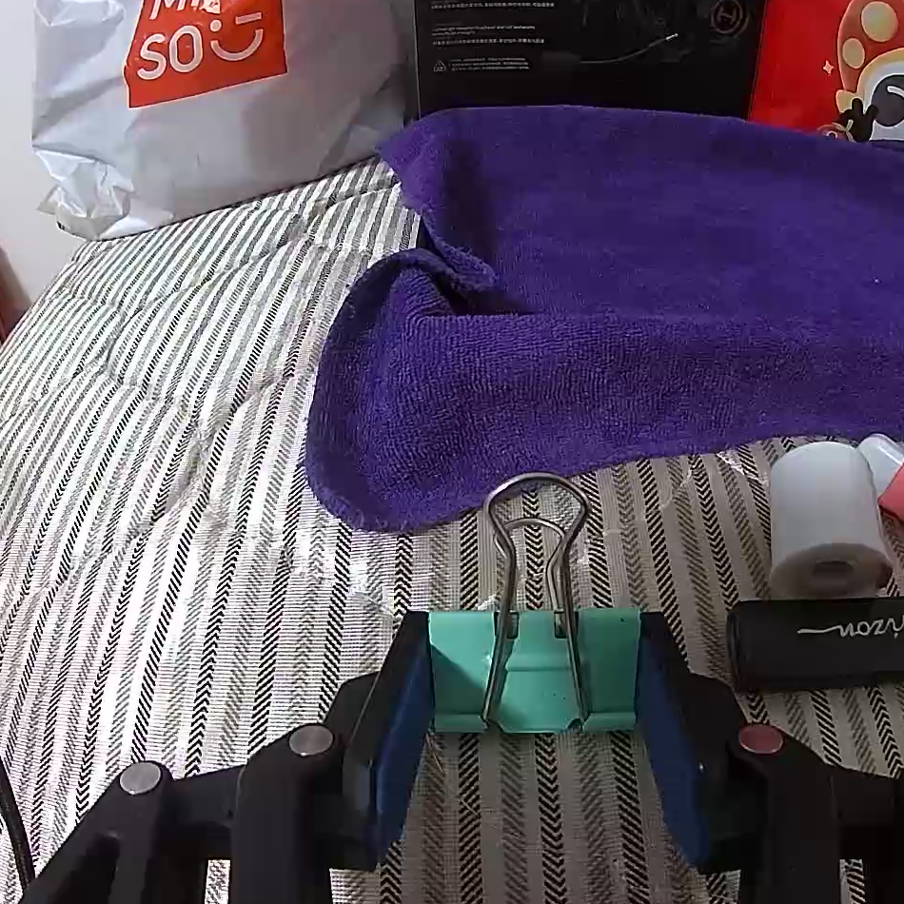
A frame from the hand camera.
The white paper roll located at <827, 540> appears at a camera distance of 11.5 cm.
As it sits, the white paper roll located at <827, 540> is 2.6 cm tall.
